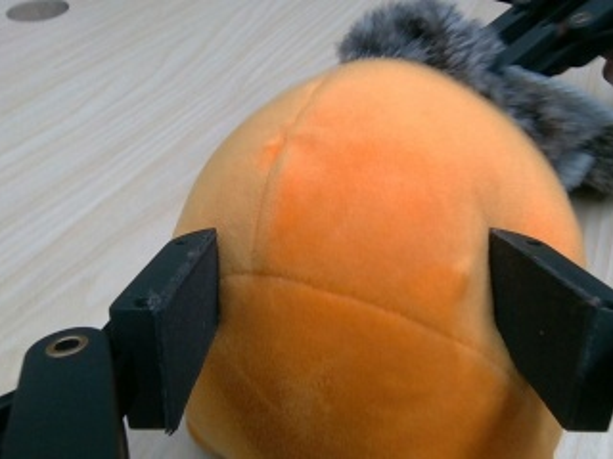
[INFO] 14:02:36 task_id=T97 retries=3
**How much distance separates the camera from the point at <311, 318>?**
8 centimeters.

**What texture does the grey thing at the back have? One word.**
Fluffy

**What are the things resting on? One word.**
Table

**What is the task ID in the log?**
The task ID is T97.

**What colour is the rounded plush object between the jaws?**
Orange

**Between the point at <577, 56> and the ball at <368, 220>, which is further from where the shot was taken?**
The point at <577, 56>.

